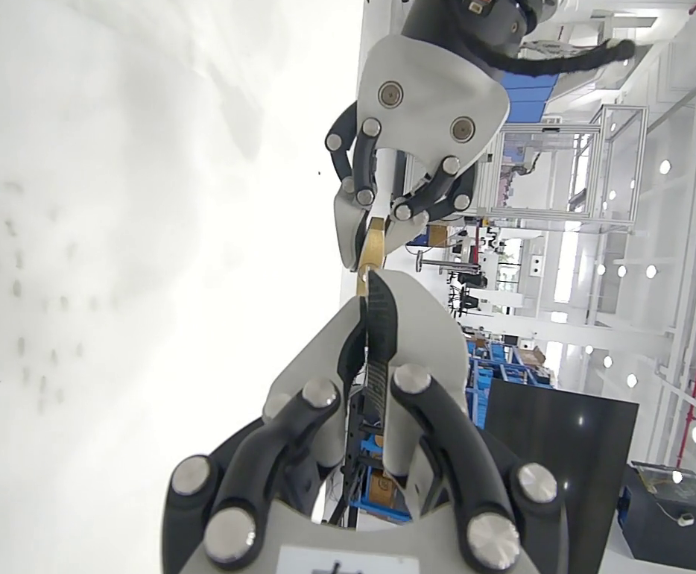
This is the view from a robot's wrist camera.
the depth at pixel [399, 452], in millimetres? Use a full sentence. The estimated depth of pixel [399, 452] from the camera is 88 millimetres.
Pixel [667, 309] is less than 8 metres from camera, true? Yep.
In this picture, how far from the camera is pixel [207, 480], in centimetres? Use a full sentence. The camera sees pixel [207, 480] at a depth of 6.8 centimetres.
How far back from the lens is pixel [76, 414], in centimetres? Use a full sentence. Measured from the camera, pixel [76, 414] is 20.2 centimetres away.
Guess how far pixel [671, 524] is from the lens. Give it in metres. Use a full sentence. Pixel [671, 524] lies at roughly 2.410 metres from the camera.
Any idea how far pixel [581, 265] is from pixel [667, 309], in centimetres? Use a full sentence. The segment joining pixel [581, 265] and pixel [667, 309] has a length of 143.7 centimetres.
